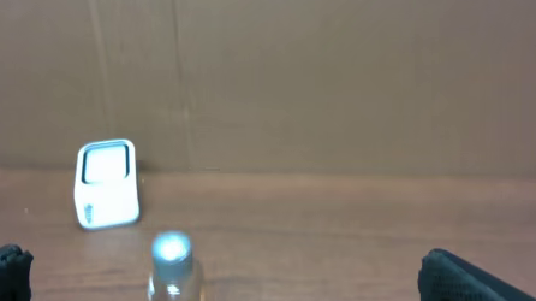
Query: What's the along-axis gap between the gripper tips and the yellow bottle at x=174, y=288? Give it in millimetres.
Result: roughly 147 mm
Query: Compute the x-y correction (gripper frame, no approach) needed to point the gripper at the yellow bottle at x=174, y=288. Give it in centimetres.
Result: left by 4.7 cm, down by 16.7 cm
